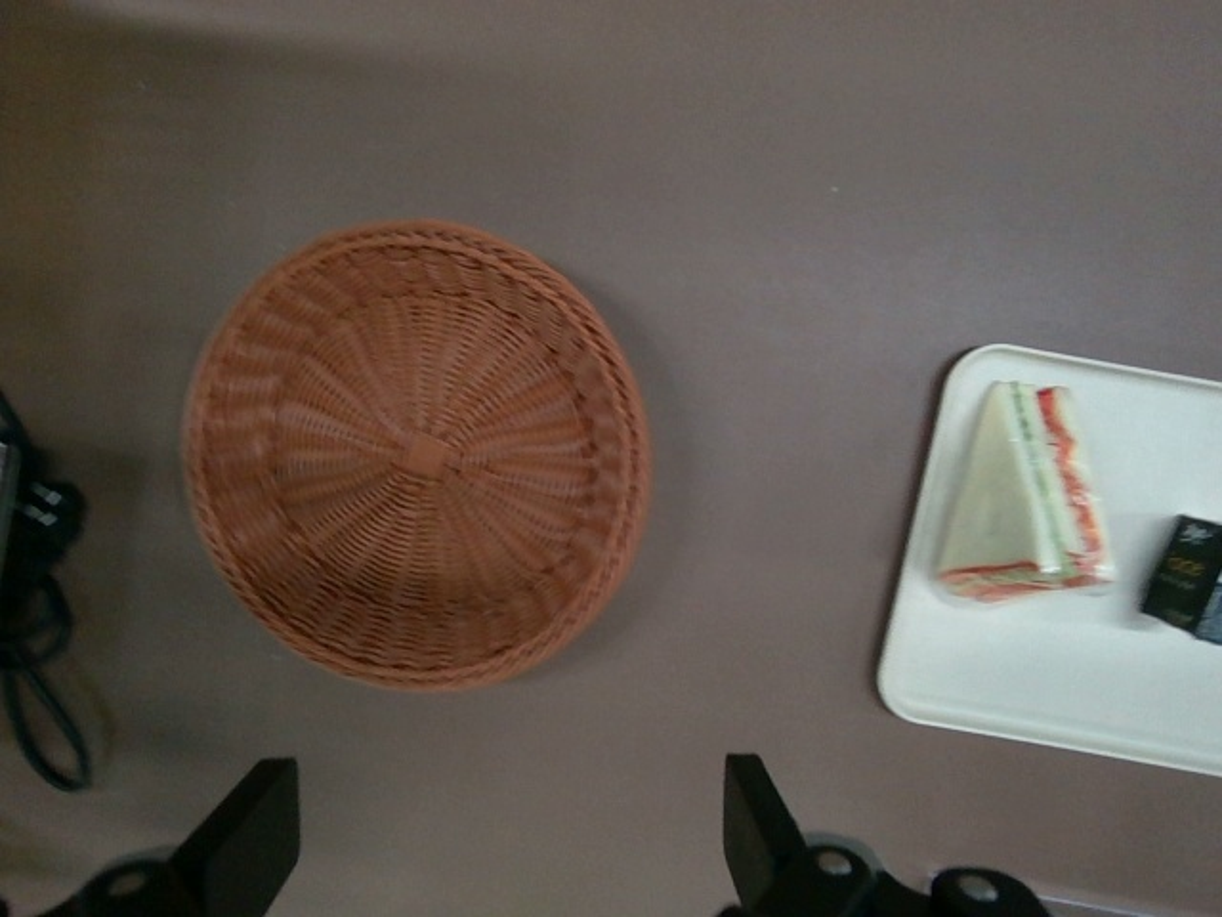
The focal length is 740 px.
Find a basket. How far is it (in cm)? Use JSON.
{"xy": [417, 438], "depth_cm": 49.8}
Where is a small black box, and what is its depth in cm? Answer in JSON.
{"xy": [1186, 583], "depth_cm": 48.2}
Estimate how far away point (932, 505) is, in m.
0.51
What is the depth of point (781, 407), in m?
0.51
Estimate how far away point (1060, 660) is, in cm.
51.8
